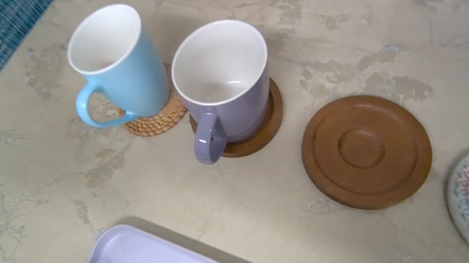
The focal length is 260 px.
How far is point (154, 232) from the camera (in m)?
0.291
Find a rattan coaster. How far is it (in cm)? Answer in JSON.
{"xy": [147, 126], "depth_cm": 34.2}
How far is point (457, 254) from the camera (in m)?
0.214
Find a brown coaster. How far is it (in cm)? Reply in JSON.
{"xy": [365, 144], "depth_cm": 25.8}
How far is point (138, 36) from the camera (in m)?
0.251
